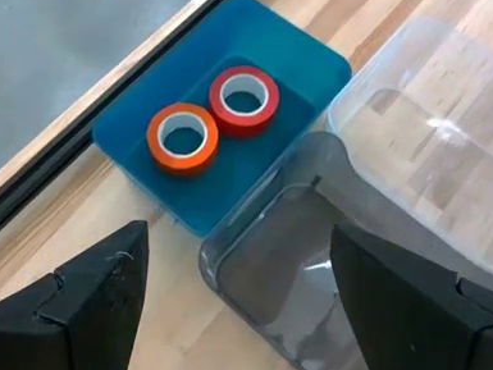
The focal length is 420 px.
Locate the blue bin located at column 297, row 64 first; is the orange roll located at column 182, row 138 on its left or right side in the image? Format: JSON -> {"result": "left"}
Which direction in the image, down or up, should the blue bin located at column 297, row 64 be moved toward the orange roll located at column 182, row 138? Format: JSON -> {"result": "down"}
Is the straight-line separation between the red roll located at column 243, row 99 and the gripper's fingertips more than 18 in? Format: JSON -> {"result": false}
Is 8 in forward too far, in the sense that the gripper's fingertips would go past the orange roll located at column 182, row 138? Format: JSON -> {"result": false}
